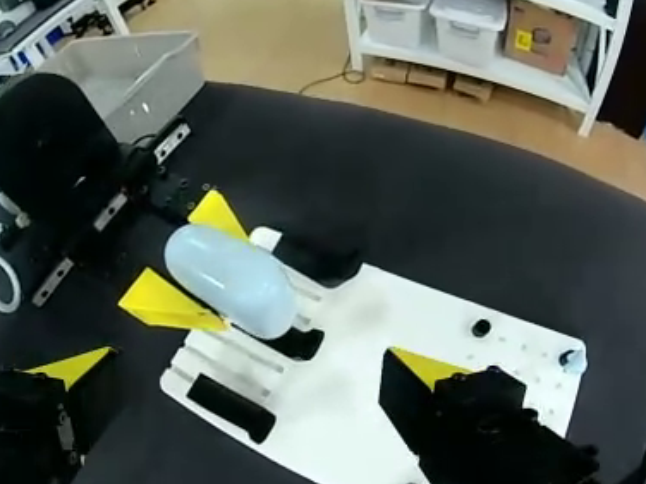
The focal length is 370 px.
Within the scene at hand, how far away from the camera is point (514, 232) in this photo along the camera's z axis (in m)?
0.29

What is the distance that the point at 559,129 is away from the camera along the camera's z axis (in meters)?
1.32

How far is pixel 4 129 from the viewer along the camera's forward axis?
0.11 meters

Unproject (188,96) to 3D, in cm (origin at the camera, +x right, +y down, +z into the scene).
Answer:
(-17.0, -18.9, 42.0)

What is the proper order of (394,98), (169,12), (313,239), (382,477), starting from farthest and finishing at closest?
1. (169,12)
2. (394,98)
3. (313,239)
4. (382,477)

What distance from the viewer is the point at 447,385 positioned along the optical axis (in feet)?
0.27

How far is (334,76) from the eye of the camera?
1628 millimetres

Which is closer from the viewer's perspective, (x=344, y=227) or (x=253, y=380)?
(x=253, y=380)

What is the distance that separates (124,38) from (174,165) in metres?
0.28

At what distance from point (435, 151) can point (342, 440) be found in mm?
268

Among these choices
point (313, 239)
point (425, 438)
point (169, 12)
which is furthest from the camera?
point (169, 12)

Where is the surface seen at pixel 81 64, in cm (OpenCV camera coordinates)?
(-43.2, -33.1, 50.1)

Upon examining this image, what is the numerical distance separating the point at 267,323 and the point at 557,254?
270 millimetres

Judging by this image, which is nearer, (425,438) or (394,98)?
(425,438)

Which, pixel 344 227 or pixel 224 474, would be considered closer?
pixel 224 474

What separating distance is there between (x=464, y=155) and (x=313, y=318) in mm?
216

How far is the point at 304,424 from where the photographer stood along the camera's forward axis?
222 mm

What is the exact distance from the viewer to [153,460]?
0.22 metres

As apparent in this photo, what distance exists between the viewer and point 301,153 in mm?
354

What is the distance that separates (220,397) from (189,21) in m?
2.82

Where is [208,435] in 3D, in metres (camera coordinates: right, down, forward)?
(-0.077, 0.142, 0.227)

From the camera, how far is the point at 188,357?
25.2cm

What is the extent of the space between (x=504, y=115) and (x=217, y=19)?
6.562ft
